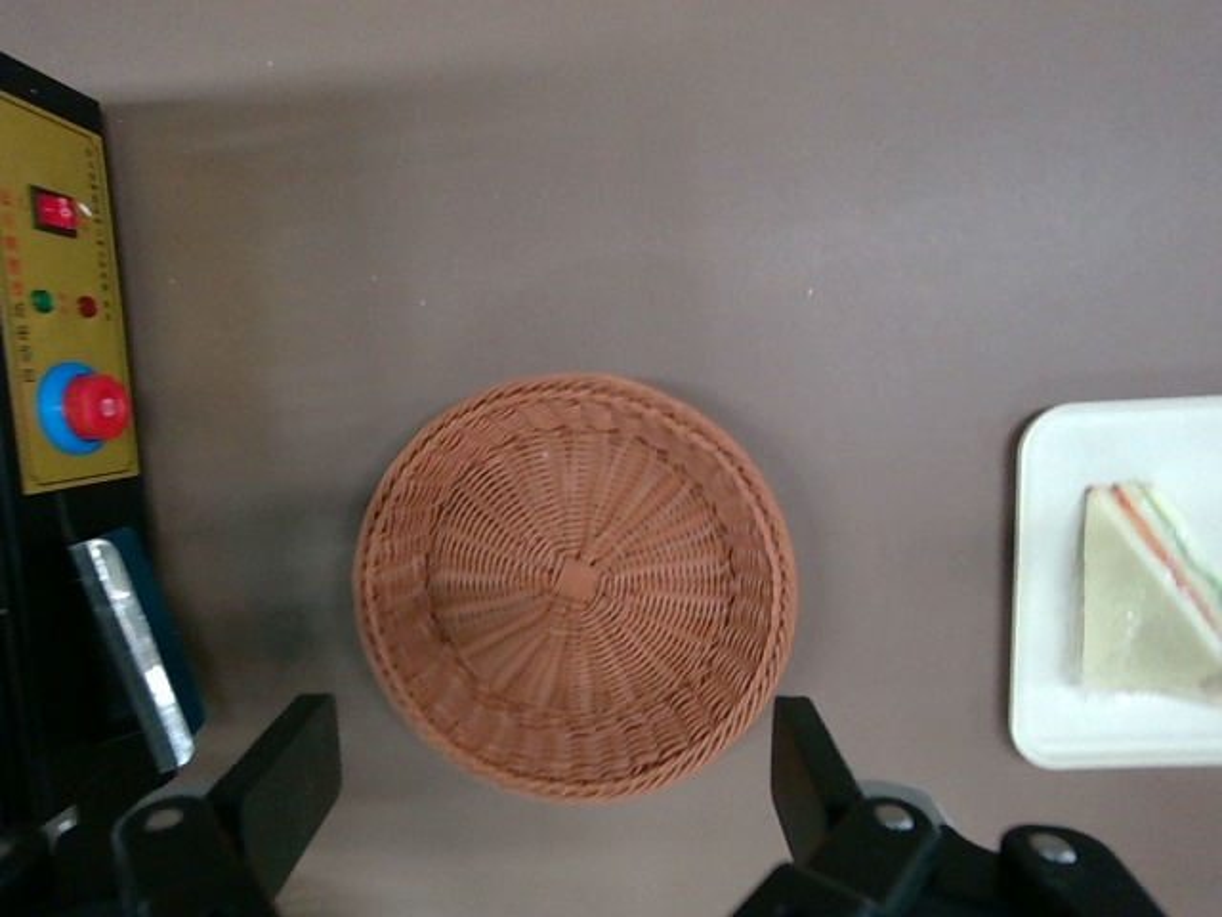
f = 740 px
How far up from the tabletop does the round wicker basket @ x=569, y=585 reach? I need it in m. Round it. 0.06m
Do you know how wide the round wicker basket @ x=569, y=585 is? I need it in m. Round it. 0.29m
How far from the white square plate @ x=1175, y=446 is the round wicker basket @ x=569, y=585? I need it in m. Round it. 0.43m
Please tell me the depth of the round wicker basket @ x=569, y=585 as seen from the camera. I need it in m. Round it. 0.53m
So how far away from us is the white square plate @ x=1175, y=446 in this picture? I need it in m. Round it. 0.50m
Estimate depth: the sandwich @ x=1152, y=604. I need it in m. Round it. 0.52m
